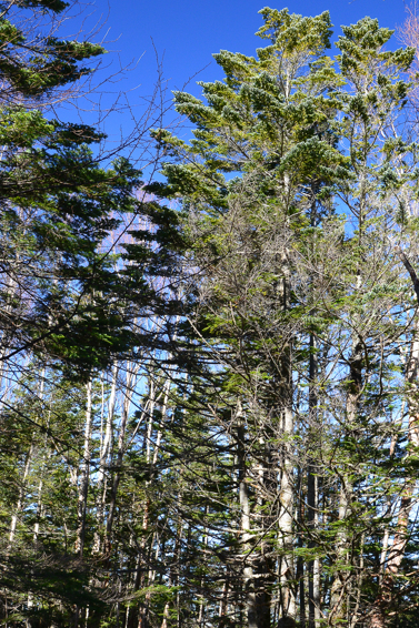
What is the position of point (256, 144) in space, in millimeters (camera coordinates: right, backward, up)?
(1294, -16122, 4518)

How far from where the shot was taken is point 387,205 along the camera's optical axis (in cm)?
1161

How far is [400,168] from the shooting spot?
1236 centimetres

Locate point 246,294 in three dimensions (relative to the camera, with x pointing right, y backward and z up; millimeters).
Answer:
(694, -10864, 345)

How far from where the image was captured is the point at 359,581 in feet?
31.6

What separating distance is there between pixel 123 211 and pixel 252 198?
8.91 meters

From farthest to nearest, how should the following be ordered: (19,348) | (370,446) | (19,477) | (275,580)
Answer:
(19,477) > (275,580) > (370,446) > (19,348)

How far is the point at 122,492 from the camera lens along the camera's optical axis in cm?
1530

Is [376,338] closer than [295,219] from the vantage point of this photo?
Yes

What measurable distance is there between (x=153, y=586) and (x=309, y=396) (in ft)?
15.9

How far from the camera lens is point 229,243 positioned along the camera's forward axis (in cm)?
1073

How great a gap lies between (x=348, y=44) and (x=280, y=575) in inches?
459

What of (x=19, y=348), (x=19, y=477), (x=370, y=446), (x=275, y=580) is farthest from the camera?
(x=19, y=477)

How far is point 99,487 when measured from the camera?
16.9 m

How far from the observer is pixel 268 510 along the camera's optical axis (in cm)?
1136

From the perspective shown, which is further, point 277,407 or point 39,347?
point 277,407

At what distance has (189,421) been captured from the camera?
1154 centimetres

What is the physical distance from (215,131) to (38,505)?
40.5 feet

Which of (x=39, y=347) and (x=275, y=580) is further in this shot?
(x=275, y=580)

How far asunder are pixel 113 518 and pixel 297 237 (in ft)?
26.4

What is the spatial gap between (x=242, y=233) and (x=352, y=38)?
5.98 meters

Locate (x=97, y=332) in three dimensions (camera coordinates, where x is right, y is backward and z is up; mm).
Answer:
(-789, -4312, -139)

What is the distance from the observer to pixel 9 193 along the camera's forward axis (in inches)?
154
